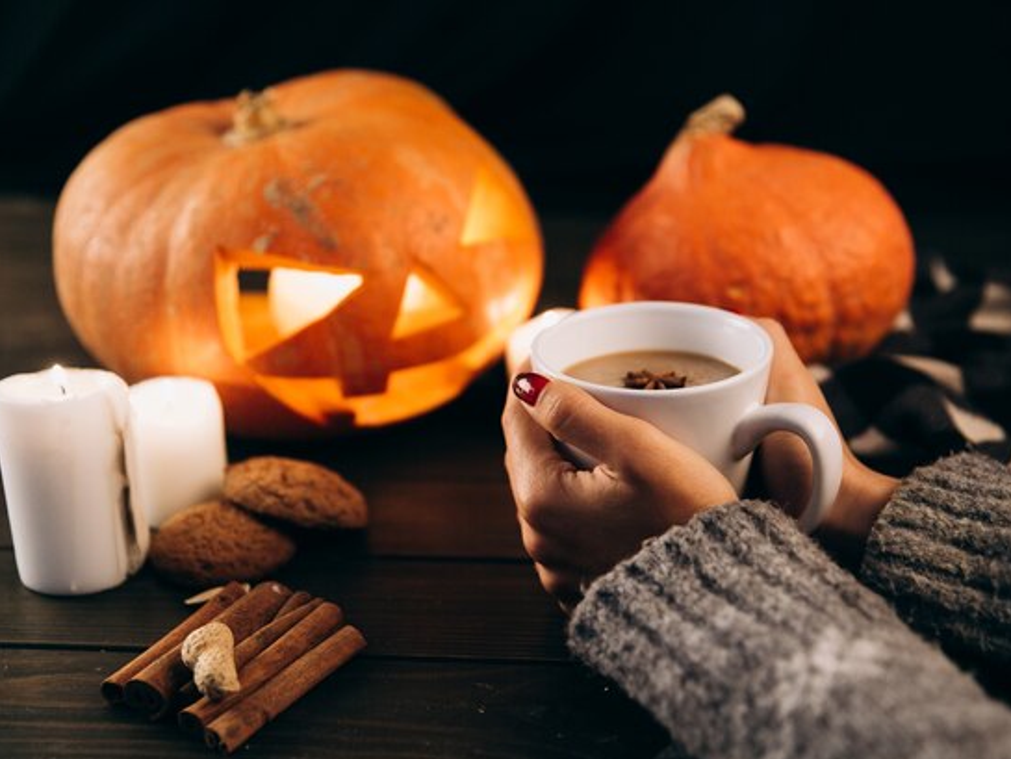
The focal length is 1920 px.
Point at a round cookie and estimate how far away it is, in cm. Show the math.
Location: (217, 546)
Edges: (151, 546), (294, 546)
Span in the image = 294 - 151 = 143 px
True span: about 6.4 cm
Distance = focal length * true span / span in the image = 1920 * 6.4 / 143 = 85.9 cm
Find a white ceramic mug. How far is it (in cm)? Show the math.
Location: (702, 405)
Edges: (568, 316), (839, 464)
Span in the image = sqrt((839 - 568)^2 + (464 - 316)^2) = 309 px
True span: about 12.5 cm
Distance = focal length * true span / span in the image = 1920 * 12.5 / 309 = 77.7 cm
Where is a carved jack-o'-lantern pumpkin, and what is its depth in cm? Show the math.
Location: (299, 253)
Edges: (54, 245), (540, 257)
Span in the image = sqrt((540 - 54)^2 + (257 - 245)^2) = 486 px
True span: about 25.0 cm
Distance = focal length * true span / span in the image = 1920 * 25.0 / 486 = 98.8 cm
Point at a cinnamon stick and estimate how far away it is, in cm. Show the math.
Location: (177, 672)
Edges: (130, 706), (282, 585)
Span in the image = sqrt((282 - 130)^2 + (706 - 585)^2) = 194 px
True span: about 7.8 cm
Distance = focal length * true span / span in the image = 1920 * 7.8 / 194 = 77.2 cm
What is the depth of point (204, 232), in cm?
95.9
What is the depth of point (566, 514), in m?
0.776
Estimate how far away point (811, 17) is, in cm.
134.0
